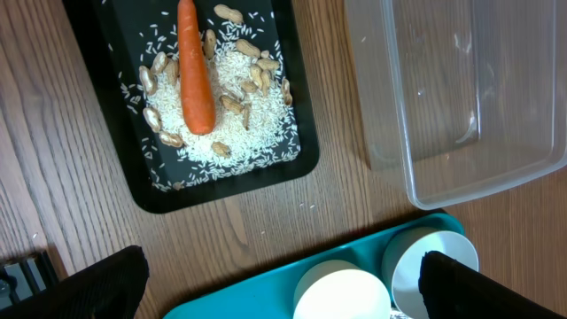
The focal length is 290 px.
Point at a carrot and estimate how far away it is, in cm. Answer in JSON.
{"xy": [198, 100], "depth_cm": 26.8}
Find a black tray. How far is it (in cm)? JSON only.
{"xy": [158, 202], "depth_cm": 29.5}
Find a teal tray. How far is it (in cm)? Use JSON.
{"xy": [259, 298], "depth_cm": 35.3}
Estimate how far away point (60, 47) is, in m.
0.266
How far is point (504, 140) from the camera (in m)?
0.343
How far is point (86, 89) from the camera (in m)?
0.277
